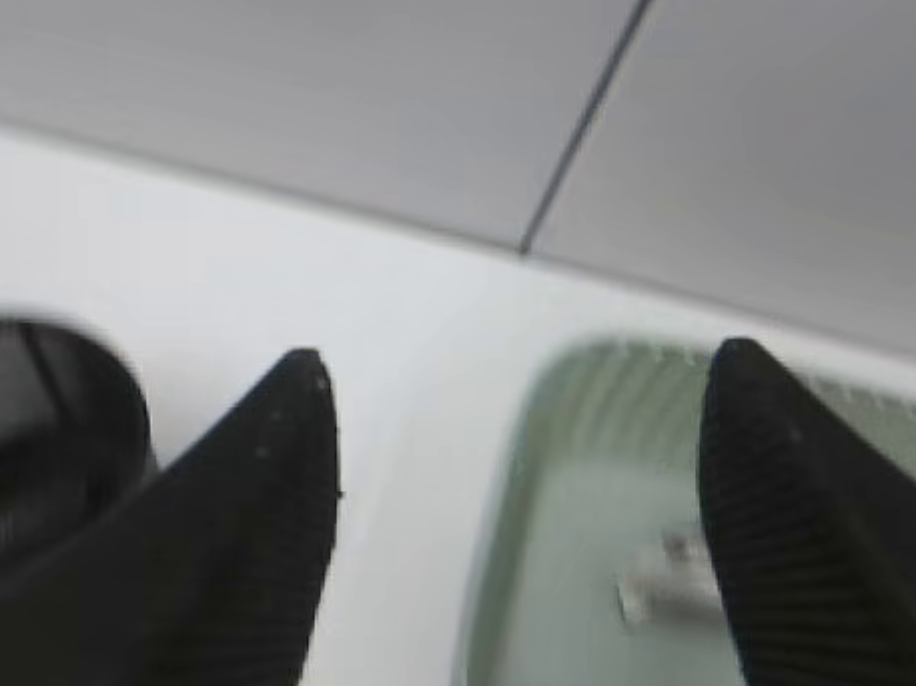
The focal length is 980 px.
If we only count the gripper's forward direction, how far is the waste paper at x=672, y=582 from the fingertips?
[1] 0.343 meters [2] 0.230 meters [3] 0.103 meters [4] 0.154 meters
[4] 0.154 meters
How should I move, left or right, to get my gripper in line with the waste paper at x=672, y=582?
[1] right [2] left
[1] right
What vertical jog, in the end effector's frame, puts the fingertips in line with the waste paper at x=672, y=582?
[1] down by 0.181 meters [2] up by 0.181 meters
[1] down by 0.181 meters
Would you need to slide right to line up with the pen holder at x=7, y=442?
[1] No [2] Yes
[1] No
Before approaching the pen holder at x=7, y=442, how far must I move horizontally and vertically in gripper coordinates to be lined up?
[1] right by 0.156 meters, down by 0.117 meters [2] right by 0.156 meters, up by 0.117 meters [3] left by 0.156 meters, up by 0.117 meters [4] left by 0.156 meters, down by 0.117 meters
[4] left by 0.156 meters, down by 0.117 meters
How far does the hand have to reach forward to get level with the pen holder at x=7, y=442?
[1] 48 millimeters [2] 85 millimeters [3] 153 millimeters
[3] 153 millimeters
